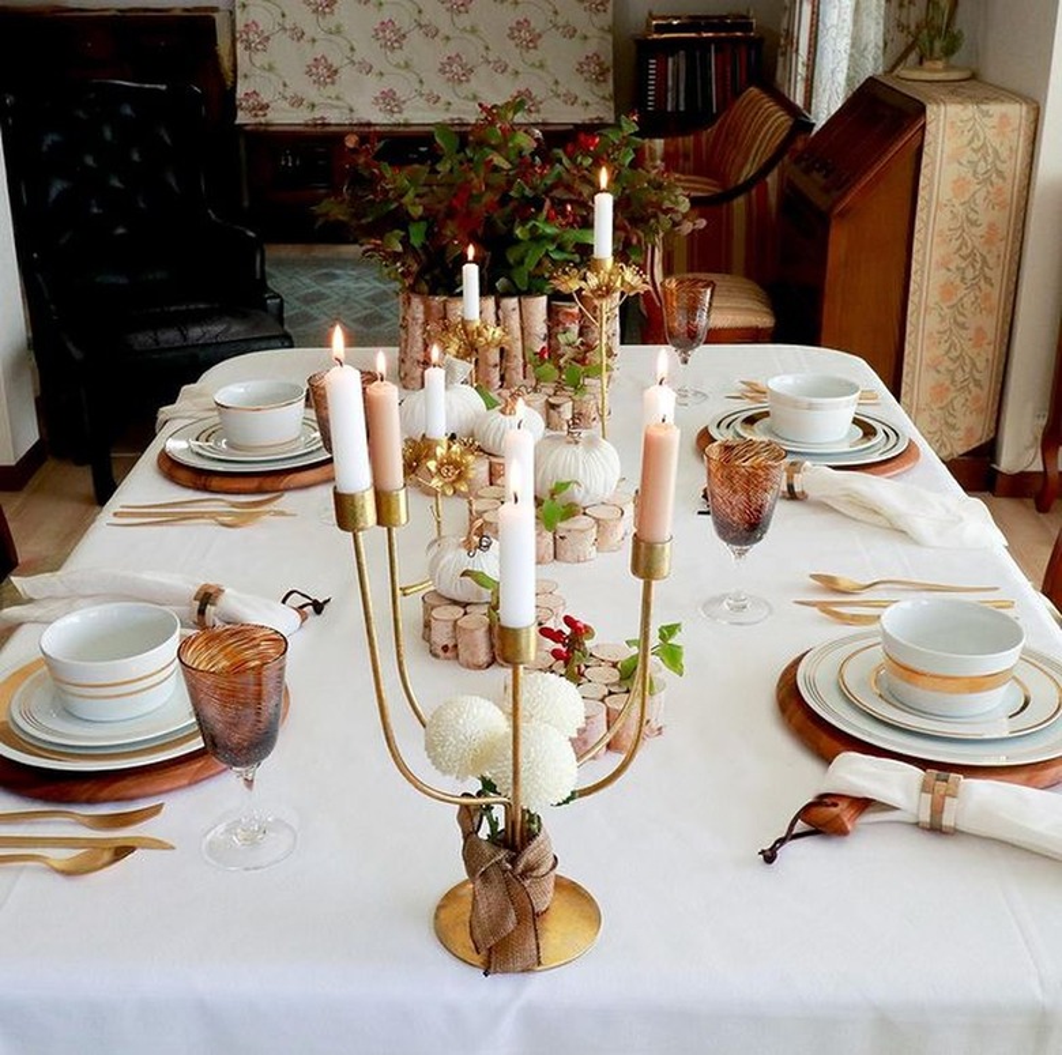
1. How far away from the viewer does the spot at x=486, y=565 sit in metres?
2.10 m
2. What is the depth value of the white dinner plate seen at x=836, y=459 in metres?
2.53 m
3. Depth estimate for the gold candelabra seen at x=511, y=651, please. Report lengths in metres.
1.55 m
4. Ranking the white cloth napkin seen at x=900, y=505 and the spot at x=904, y=752 by distance from the camera, which comes out farther?
the white cloth napkin seen at x=900, y=505
5. Depth comparison between the gold rimmed plate seen at x=982, y=726 and the wooden charger plate seen at x=870, y=468: which is farther?
the wooden charger plate
6. What is the distance between the camera and the spot at x=154, y=896 in metres?
1.74 m
7. Range to the spot at x=143, y=700 in metres?
1.93 m
